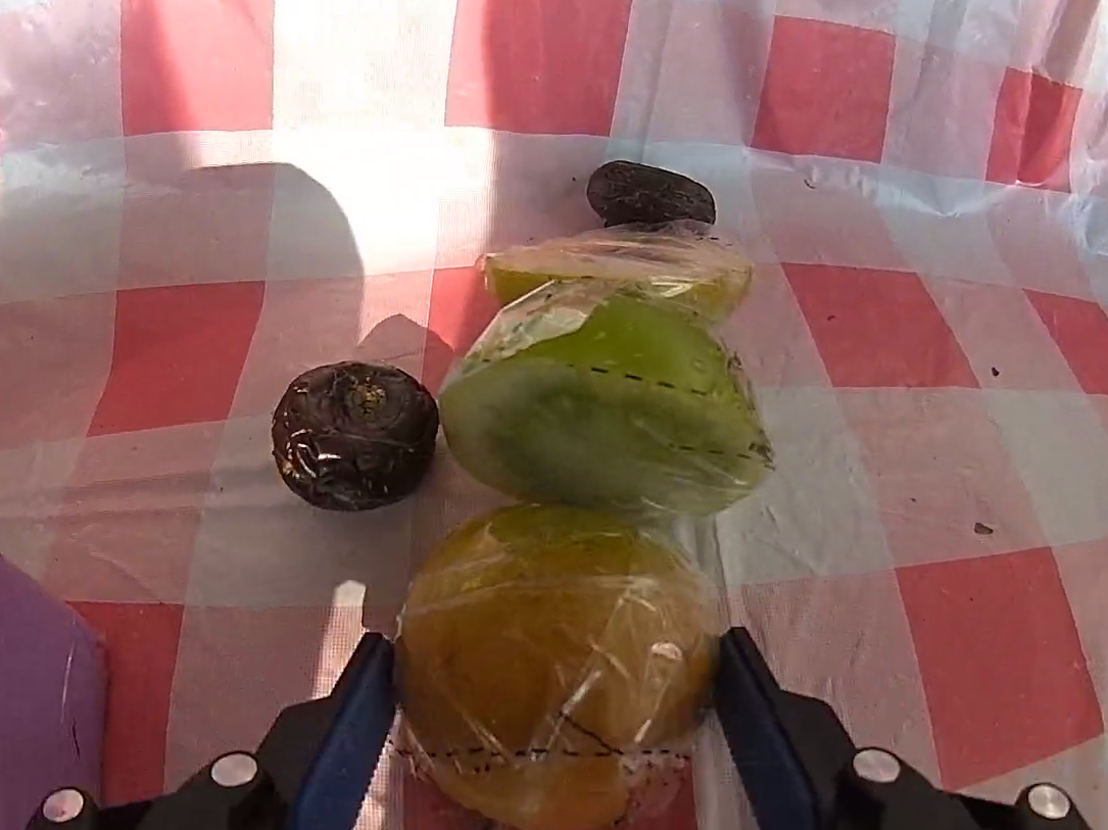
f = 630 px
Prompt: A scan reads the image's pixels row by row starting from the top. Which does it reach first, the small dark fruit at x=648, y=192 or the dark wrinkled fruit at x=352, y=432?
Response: The small dark fruit.

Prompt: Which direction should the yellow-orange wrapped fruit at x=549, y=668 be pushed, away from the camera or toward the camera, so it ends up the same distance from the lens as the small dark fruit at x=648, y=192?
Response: Away from the camera.

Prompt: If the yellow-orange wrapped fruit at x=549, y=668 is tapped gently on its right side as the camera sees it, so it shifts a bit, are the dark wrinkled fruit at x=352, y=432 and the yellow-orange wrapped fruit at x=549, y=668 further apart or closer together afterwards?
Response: Closer together.

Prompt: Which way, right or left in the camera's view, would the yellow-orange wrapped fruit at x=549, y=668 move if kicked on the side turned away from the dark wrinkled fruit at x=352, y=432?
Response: Left.

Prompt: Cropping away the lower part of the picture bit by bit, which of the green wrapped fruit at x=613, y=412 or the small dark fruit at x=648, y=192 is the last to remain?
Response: The small dark fruit.

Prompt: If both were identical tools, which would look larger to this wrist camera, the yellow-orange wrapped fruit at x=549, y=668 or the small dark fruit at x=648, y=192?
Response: The yellow-orange wrapped fruit.

